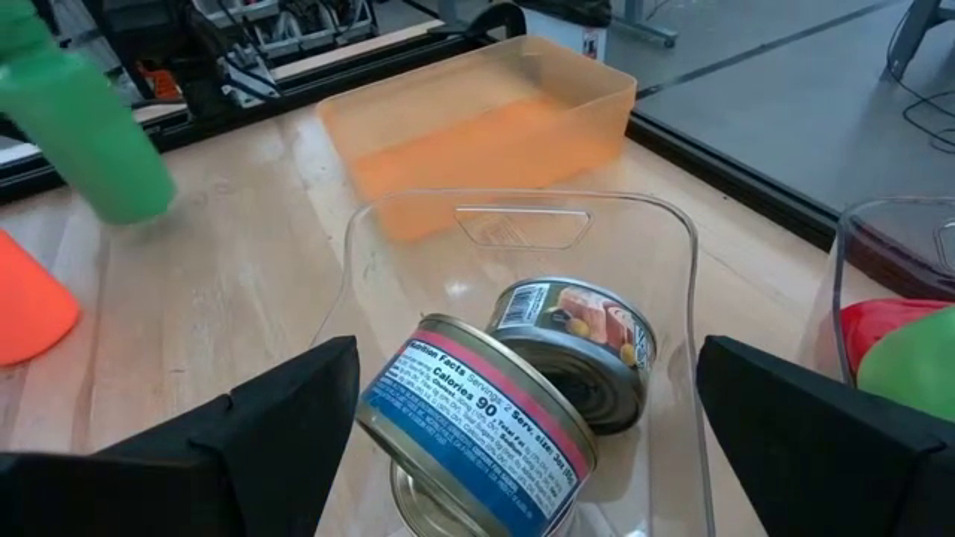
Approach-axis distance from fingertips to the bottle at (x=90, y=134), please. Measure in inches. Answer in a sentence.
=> The along-axis distance from the fingertips to the bottle at (x=90, y=134) works out to 11.9 inches.
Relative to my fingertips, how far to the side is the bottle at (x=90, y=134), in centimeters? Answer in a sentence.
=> Compared with the fingertips, the bottle at (x=90, y=134) sits off to the side by 32.8 centimeters left.
